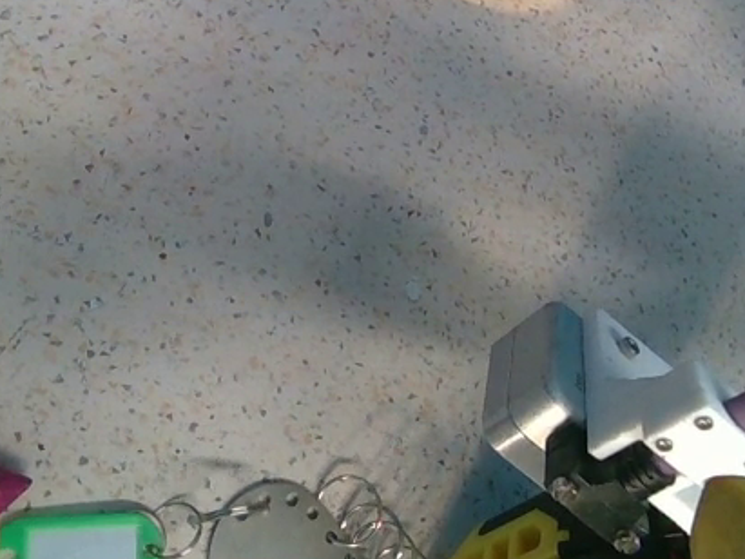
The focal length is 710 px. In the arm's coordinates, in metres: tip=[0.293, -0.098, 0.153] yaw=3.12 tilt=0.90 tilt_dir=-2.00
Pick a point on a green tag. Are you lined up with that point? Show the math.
Green tag: pixel (51, 556)
Going straight down, the gripper lands at: (133, 495)
Gap right in the picture ~ -0.022 m
Gap up in the picture ~ -0.016 m
Picture right, in the arm's axes = (cos(yaw), sin(yaw)) = (cos(3.12), sin(3.12)) = (-1.000, 0.022)
Picture up, in the arm's axes = (-sin(yaw), cos(yaw)) = (-0.022, -1.000)
Move = gap right * picture right + gap up * picture up = -0.022 * (-1.000, 0.022) + (-0.016) * (-0.022, -1.000) = (0.022, 0.016) m
Target = tip + move = (0.293, -0.098) + (0.022, 0.016) = (0.315, -0.082) m
Distance to move = sqrt(0.022**2 + 0.016**2) = 0.027 m
Lined up (within 0.02 m)? 0.027 >= 0.02, so no
